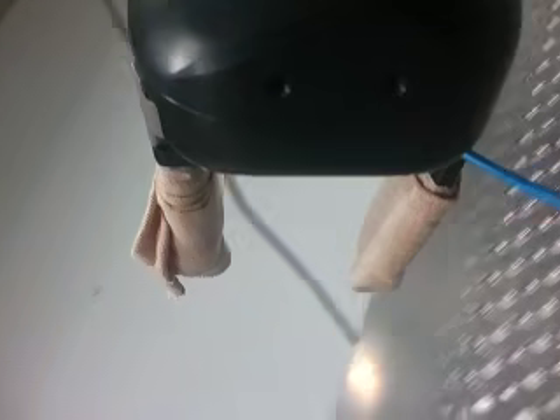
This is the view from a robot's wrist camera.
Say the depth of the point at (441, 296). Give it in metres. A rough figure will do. Depth: 0.31 m.
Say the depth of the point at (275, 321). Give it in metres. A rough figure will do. Depth: 1.11 m.
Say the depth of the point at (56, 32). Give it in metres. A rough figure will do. Depth: 2.04 m.
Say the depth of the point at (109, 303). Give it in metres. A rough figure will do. Depth: 1.29 m.
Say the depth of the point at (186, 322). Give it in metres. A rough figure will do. Depth: 1.19 m.
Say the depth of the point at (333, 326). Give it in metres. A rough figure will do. Depth: 1.07 m.
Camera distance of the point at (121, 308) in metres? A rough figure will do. The camera is 1.27 m from the point at (121, 308).
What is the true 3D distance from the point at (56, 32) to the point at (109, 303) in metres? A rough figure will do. They're about 1.26 m apart.
